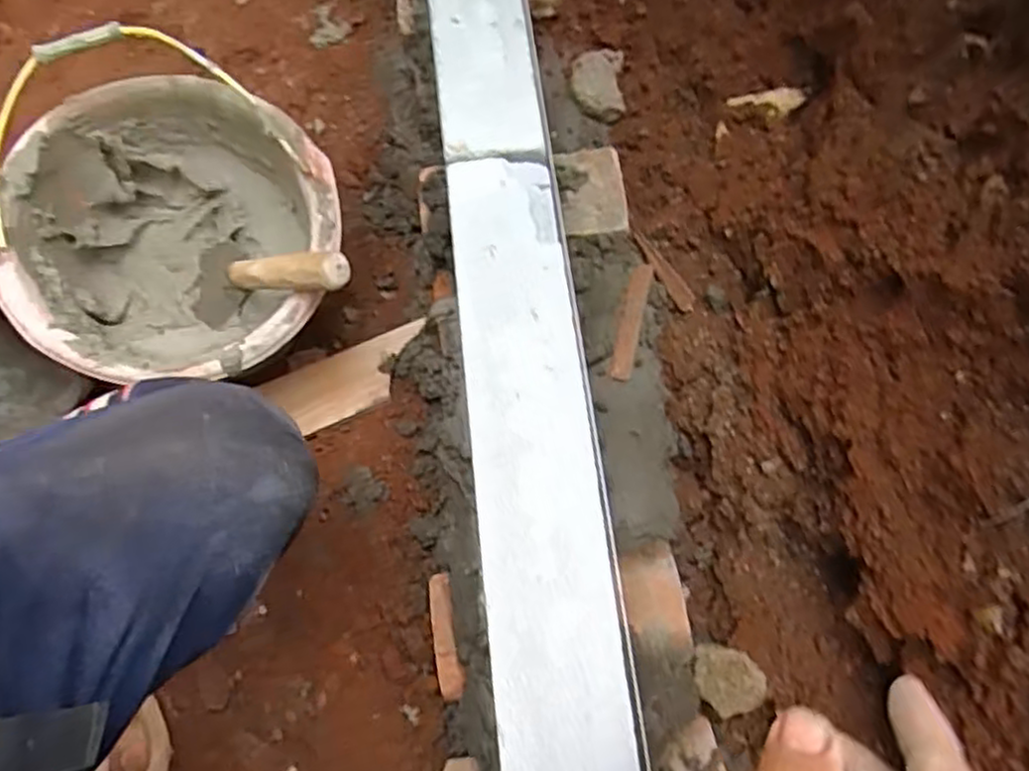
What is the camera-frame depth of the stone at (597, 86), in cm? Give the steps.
Edge pixels: (601, 49), (601, 121)
Actual size across the view ~ 8.5 cm
Apparent size = 121 - 49 = 72 px
Focal length ~ 720 px
Depth = focal length * actual size / apparent size = 720 * 8.5 / 72 = 85.0 cm
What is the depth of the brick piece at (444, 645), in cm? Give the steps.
Edge pixels: (435, 574), (455, 702)
Actual size across the view ~ 11.6 cm
Apparent size = sqrt((455 - 435)**2 + (702 - 574)**2) = 130 px
Depth = focal length * actual size / apparent size = 720 * 11.6 / 130 = 64.2 cm
